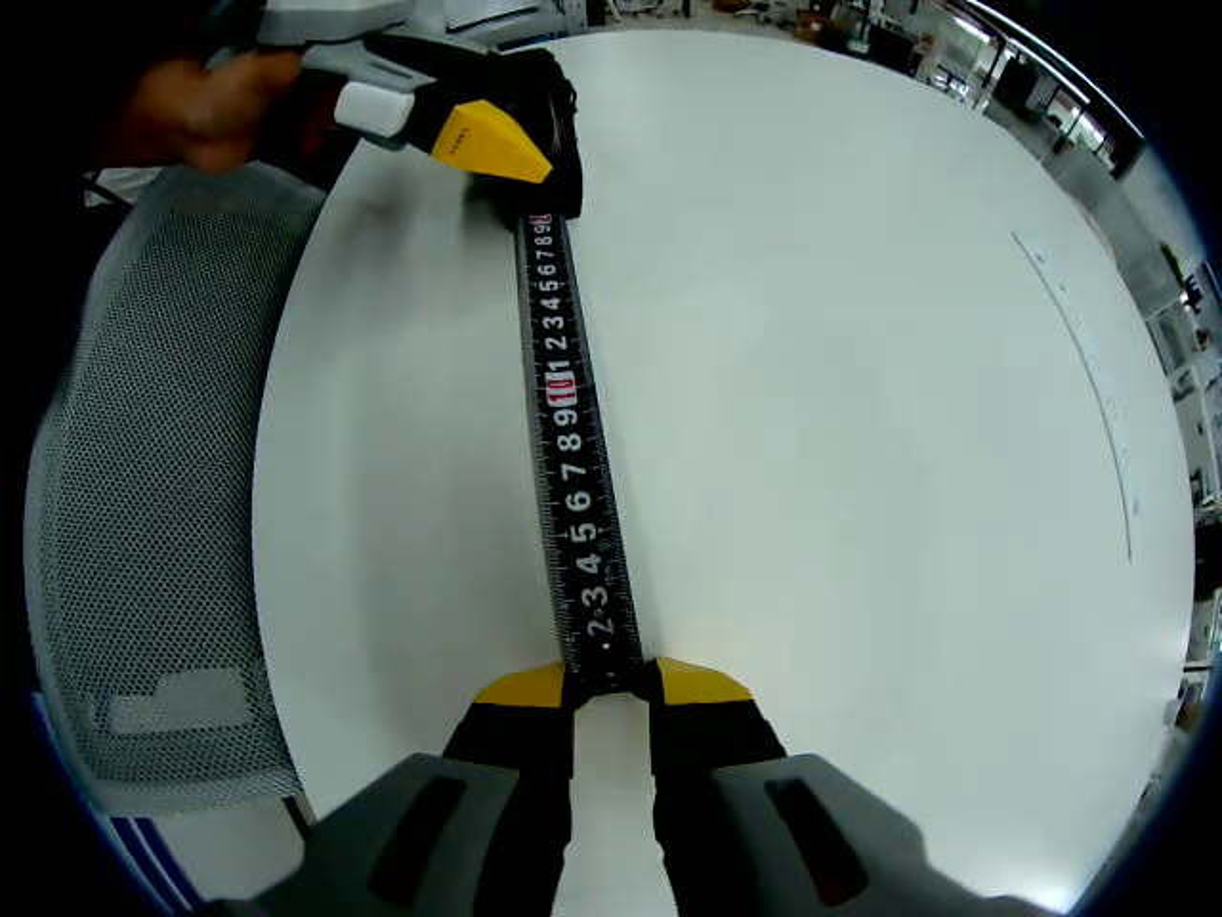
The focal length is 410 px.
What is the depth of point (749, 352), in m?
0.151
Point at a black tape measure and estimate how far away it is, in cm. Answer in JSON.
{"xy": [583, 545], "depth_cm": 11.9}
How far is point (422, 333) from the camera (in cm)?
16.3
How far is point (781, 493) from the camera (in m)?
0.137
